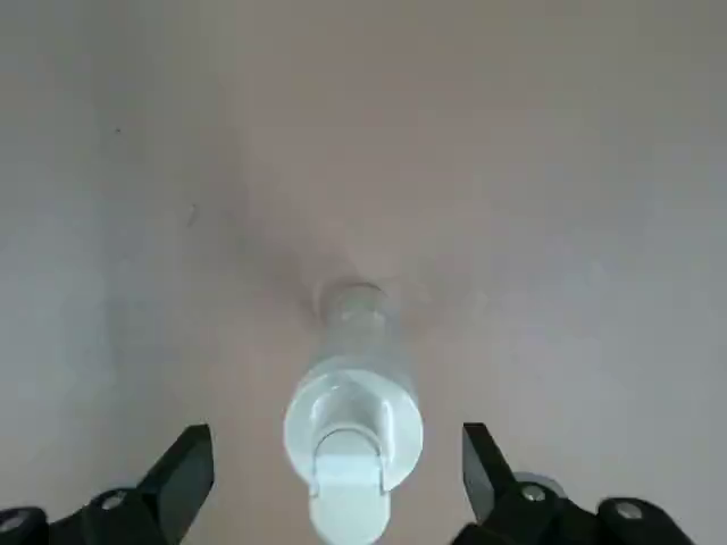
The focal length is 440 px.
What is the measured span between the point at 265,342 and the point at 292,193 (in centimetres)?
13.9

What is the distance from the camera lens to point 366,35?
36.9cm

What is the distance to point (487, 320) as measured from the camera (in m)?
0.401

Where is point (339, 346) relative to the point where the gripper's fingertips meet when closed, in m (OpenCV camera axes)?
(-0.005, -0.017, 0.074)

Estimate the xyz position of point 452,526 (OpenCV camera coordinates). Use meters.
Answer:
(0.086, 0.249, 0.431)

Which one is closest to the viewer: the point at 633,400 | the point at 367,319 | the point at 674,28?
the point at 367,319

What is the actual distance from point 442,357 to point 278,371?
0.502 ft

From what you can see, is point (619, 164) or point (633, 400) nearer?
point (619, 164)

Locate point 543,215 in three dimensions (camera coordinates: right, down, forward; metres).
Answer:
(0.158, -0.052, 0.387)

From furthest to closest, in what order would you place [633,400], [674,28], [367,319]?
[633,400] > [674,28] > [367,319]

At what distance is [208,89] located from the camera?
0.377 m

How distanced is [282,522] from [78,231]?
0.339 meters

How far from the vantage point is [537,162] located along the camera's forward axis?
1.251 feet

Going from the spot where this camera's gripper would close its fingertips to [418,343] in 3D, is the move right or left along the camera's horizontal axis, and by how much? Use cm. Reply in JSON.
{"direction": "right", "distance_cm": 5.8}

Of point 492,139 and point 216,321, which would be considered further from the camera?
point 216,321

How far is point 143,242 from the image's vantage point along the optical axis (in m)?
0.397

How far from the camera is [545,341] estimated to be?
1.323ft

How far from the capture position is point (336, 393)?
0.181m

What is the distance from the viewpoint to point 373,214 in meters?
0.389

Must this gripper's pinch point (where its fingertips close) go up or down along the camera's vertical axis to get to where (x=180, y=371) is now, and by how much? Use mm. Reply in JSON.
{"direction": "down", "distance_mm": 37}

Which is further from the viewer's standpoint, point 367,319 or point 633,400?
point 633,400

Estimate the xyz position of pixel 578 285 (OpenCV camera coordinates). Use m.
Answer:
(0.193, 0.010, 0.396)

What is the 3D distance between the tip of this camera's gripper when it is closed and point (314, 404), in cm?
3.3

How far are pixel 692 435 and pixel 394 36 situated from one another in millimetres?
456

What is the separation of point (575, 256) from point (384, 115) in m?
0.210

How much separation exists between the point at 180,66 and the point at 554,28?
31.9 centimetres

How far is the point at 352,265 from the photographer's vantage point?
396 mm
